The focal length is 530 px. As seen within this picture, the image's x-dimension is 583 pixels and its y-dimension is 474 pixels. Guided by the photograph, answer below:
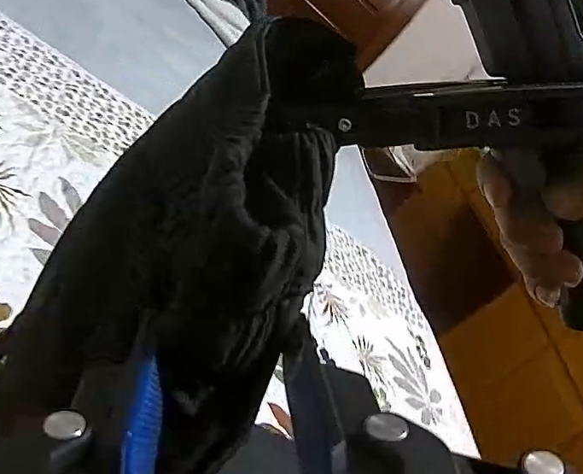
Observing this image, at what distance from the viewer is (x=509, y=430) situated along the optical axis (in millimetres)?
1771

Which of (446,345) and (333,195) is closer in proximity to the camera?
(333,195)

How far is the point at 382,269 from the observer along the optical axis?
3.701 ft

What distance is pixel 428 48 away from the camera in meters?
2.272

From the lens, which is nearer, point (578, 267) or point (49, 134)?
point (578, 267)

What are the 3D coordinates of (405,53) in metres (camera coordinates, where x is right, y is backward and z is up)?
(0.536, -2.266, 0.827)

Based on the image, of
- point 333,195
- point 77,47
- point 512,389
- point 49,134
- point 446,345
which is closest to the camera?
point 49,134

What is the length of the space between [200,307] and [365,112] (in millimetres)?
100

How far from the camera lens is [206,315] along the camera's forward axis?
0.121m

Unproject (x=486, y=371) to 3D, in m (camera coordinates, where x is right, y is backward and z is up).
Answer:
(0.790, -1.964, -0.544)

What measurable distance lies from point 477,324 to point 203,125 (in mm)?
2162

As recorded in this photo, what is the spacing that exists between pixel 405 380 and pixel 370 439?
82.6cm

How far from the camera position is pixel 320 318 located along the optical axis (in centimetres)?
79.0

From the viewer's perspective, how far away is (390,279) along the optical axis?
44.11 inches

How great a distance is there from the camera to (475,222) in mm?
2433

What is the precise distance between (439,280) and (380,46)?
1.136 m

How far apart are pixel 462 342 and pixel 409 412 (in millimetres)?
1438

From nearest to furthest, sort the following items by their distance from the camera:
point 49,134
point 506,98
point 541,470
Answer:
point 541,470 < point 506,98 < point 49,134

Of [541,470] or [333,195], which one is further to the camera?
[333,195]

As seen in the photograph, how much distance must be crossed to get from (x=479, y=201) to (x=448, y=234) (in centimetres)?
22.2

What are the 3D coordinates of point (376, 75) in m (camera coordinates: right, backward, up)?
(0.398, -2.301, 0.728)

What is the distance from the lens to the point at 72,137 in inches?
25.32

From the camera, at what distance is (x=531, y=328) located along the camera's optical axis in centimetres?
189.8
